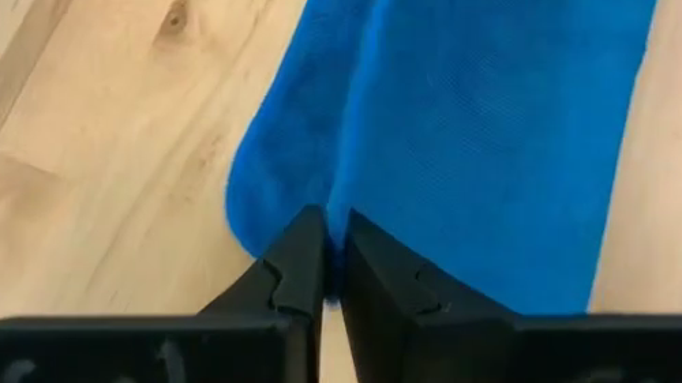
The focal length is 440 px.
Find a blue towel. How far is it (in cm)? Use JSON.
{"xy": [438, 123], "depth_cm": 16.1}
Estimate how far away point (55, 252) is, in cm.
14.2
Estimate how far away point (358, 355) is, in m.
0.082
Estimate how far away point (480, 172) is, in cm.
16.0
